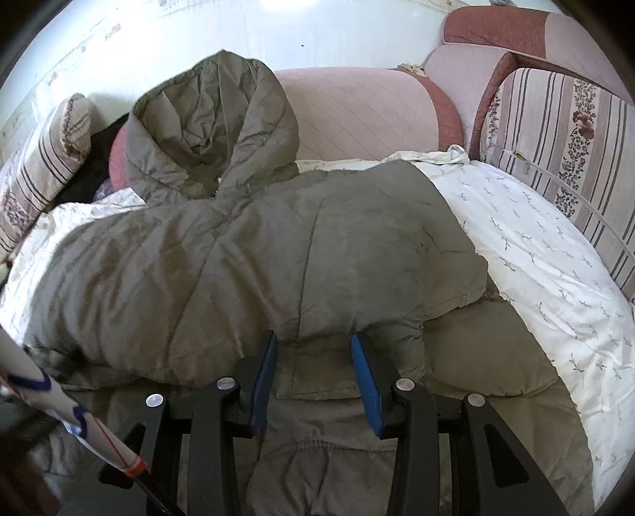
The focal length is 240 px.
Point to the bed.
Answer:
(536, 258)

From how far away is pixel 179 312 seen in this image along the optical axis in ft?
0.437

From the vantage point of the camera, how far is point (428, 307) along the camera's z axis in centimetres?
15.0

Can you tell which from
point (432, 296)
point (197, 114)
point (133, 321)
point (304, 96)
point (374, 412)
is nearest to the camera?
point (374, 412)

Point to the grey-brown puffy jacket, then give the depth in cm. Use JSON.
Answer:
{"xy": [238, 270], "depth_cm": 15.3}

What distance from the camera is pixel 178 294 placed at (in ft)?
0.456

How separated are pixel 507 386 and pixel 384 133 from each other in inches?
18.28

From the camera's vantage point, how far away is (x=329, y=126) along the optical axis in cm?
39.2

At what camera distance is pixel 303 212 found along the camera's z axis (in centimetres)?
17.2

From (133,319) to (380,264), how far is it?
0.512ft

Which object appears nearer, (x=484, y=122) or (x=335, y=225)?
(x=335, y=225)

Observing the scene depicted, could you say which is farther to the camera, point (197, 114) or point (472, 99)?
point (472, 99)

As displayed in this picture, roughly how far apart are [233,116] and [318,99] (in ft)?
0.542

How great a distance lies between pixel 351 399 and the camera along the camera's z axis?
124 millimetres

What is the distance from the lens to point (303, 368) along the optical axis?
0.134 meters

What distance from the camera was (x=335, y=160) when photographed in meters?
0.429

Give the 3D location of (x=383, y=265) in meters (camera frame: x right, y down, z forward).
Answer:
(0.040, -0.004, 0.134)

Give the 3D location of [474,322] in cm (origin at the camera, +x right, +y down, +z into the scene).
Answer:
(11.5, 3.5, 14.4)

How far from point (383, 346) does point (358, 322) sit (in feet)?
0.064
